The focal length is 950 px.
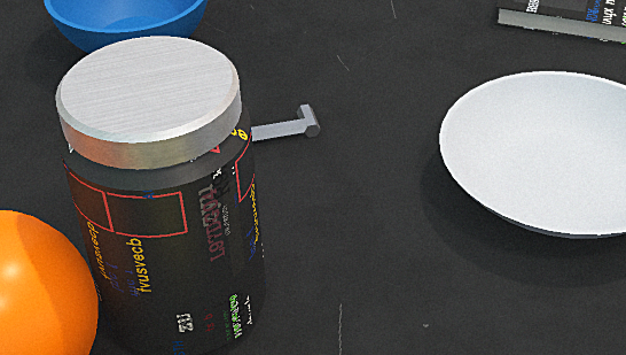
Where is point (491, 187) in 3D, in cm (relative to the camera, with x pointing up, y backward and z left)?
(-0.5, -44.5, -8.4)

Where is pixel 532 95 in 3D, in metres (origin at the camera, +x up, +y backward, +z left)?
(0.042, -0.482, -0.112)

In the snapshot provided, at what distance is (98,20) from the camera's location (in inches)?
22.22

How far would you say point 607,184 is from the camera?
0.446 m

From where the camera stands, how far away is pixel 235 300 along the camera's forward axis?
370 mm

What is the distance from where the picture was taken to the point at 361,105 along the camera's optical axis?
50.7 centimetres

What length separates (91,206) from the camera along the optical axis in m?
0.334

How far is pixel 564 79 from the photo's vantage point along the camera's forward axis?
0.481 meters

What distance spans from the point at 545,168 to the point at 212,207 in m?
0.192

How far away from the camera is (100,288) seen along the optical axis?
371 mm

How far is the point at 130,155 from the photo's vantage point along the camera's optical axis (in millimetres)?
313
